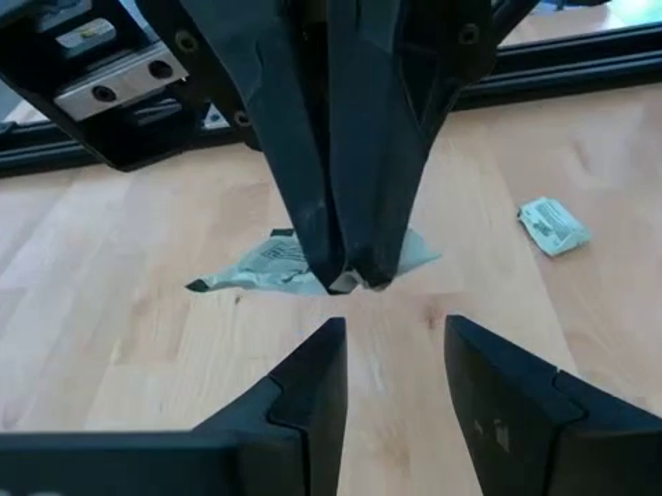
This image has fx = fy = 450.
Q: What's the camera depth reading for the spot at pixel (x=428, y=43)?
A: 10.5cm
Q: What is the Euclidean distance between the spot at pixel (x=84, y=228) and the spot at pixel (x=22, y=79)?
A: 30.2cm
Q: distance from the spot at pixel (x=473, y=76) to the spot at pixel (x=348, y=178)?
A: 6.7cm
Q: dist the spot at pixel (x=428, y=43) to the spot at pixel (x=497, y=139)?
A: 29.2cm
